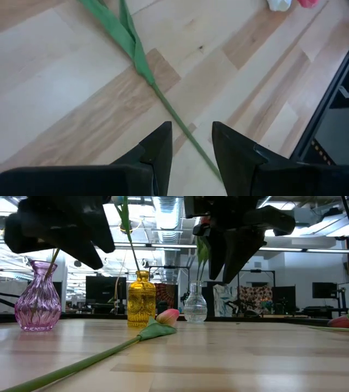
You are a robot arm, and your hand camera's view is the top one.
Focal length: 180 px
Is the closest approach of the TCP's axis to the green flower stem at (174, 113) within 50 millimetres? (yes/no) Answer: Yes
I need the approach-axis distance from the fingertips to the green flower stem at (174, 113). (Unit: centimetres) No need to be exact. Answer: Something like 8 centimetres.
